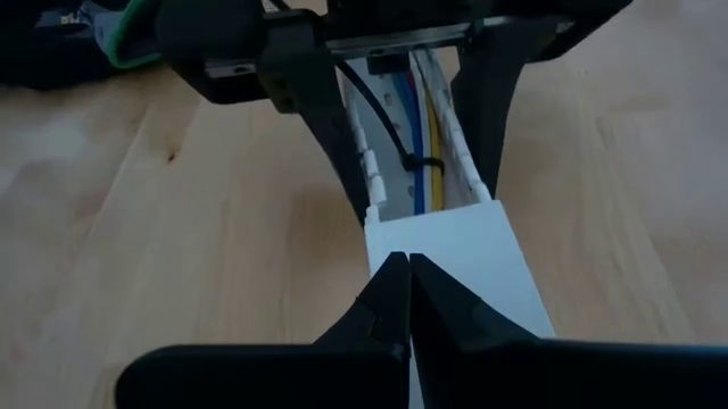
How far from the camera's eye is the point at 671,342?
14.1 cm

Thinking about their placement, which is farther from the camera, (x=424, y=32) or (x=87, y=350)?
(x=87, y=350)

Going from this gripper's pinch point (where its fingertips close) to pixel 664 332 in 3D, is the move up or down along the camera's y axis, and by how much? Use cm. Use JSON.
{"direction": "down", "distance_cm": 3.1}

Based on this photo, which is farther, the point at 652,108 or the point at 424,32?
the point at 652,108

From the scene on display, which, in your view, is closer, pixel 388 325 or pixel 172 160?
pixel 388 325

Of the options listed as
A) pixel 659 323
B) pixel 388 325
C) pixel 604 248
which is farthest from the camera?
pixel 604 248

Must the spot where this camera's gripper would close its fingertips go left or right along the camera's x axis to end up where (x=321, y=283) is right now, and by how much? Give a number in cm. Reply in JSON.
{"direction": "left", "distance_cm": 3.2}

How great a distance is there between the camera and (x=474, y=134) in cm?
15.4

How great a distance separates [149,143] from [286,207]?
0.130 m

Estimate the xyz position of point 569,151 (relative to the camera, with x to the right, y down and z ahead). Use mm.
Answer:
(109, -29, 198)

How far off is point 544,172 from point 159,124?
26.2 cm

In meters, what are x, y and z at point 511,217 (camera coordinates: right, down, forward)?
(0.071, 0.006, 0.182)

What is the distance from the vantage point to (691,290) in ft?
0.491

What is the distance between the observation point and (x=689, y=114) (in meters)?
0.197

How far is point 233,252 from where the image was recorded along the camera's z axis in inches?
7.82

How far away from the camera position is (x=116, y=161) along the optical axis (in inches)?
10.15

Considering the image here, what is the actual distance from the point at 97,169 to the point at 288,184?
148 millimetres

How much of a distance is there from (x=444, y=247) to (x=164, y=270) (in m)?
0.157

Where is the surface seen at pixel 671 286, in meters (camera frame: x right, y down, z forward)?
(0.126, 0.034, 0.151)

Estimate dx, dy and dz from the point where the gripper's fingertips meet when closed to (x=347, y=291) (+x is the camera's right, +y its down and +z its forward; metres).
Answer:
(-0.019, 0.022, 0.066)

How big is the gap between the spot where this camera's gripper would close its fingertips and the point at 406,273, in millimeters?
20

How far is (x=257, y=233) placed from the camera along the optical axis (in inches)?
7.98

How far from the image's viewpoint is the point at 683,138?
19.0 cm

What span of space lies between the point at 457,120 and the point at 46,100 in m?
0.362

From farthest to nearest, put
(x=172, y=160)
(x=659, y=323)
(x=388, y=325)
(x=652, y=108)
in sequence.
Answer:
(x=172, y=160)
(x=652, y=108)
(x=659, y=323)
(x=388, y=325)

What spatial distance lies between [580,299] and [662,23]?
8.15 inches

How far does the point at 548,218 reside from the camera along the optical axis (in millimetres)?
178
